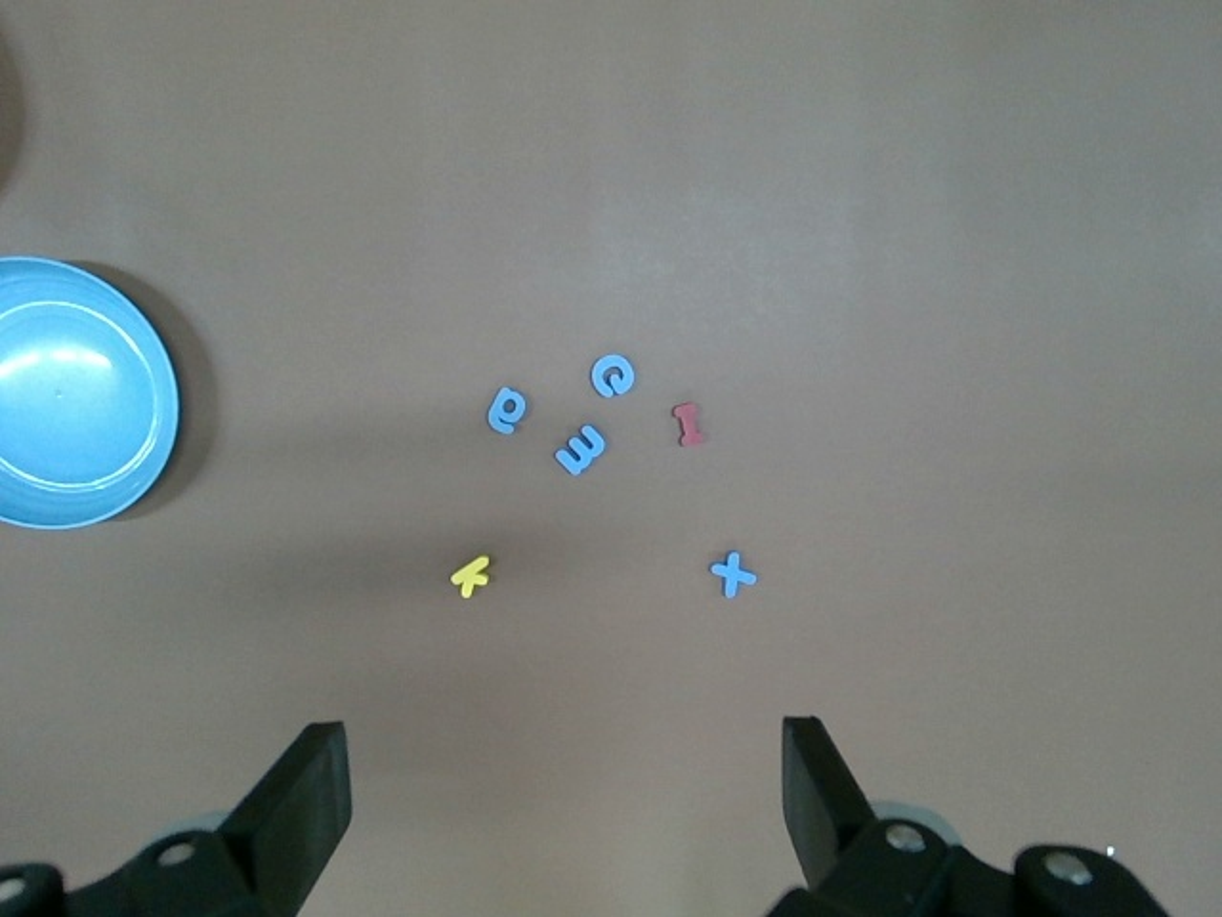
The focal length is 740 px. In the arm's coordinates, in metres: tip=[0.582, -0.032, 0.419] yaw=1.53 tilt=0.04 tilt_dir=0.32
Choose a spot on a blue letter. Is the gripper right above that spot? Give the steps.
Blue letter: at (587, 449)
Going straight down, the gripper lands at: (588, 459)
Error right in the image ≈ -0.001 m
Error up in the image ≈ 0.008 m
Image right, in the arm's axes = (cos(yaw), sin(yaw)) = (cos(1.53), sin(1.53)) = (0.041, 0.999)
Image up, in the arm's axes = (-sin(yaw), cos(yaw)) = (-0.999, 0.041)
Move = error right × image right + error up × image up = -0.001 × (0.041, 0.999) + 0.008 × (-0.999, 0.041) = (-0.008, -0.001) m
Goal = tip + move = (0.582, -0.032) + (-0.008, -0.001) = (0.574, -0.033) m
Length of the move = √((-0.008)² + (-0.001)²) = 0.008 m
Lined up (within 0.02 m)? 0.008 < 0.02, so yes
